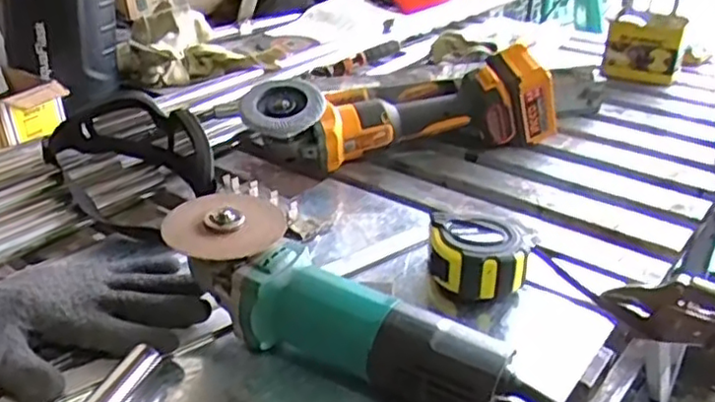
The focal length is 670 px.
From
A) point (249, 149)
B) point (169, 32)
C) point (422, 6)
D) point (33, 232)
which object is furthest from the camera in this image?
point (422, 6)

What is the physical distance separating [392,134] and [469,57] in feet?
1.113

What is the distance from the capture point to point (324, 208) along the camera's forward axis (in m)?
0.706

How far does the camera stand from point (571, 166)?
784 mm

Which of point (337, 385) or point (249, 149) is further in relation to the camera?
point (249, 149)

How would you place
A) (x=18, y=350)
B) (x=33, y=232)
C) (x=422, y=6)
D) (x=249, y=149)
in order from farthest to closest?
(x=422, y=6) > (x=249, y=149) > (x=33, y=232) > (x=18, y=350)

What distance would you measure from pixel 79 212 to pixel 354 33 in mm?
683

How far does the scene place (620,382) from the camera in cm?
136.5

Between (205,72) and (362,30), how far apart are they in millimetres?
324

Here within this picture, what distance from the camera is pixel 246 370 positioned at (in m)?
0.495

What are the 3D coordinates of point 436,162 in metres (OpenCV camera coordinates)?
(0.096, -0.047, 0.812)

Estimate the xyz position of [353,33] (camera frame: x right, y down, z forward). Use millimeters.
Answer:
(-8, -296, 1185)

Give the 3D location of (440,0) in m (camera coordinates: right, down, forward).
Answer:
(0.166, -0.400, 1.335)

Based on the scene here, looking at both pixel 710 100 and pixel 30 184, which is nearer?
pixel 30 184

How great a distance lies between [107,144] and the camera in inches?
28.20

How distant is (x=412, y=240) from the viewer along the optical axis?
63.1 cm

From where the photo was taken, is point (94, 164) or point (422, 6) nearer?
point (94, 164)

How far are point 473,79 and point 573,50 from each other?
0.472 m

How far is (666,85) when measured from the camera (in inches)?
40.76

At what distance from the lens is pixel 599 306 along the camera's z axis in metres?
0.541

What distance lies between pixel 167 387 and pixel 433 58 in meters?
0.771

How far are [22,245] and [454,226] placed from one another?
39.4 centimetres

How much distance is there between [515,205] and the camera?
71.3 centimetres
